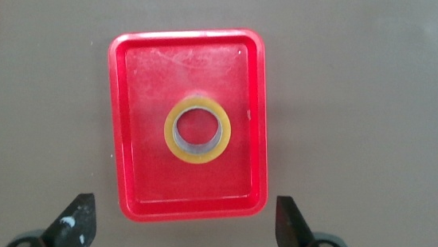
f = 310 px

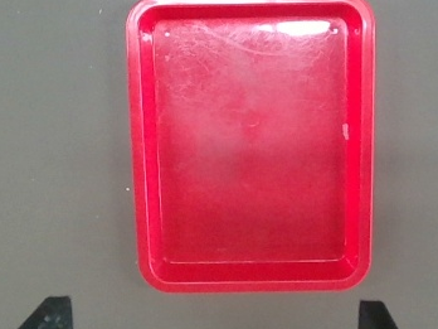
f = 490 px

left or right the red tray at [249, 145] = right
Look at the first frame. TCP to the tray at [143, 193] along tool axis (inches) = 15.4
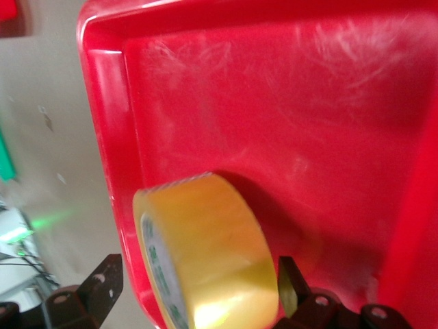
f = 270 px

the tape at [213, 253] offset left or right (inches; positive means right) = +0.3
